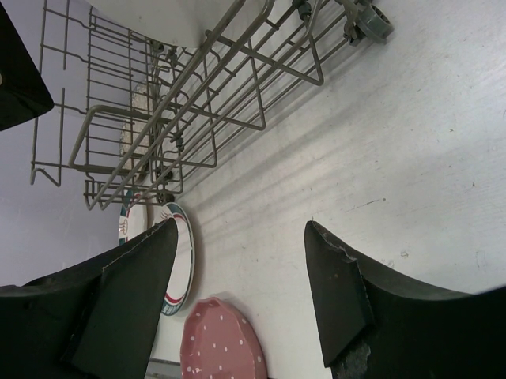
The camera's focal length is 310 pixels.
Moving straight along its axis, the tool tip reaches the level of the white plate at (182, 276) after 14.8 centimetres.
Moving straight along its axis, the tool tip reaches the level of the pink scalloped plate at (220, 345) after 2.4 centimetres.
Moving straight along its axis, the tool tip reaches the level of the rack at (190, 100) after 15.9 centimetres.
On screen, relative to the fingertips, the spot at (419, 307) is lower.
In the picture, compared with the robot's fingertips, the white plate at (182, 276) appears lower.
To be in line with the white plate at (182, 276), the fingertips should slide 11.9 centimetres to the left.
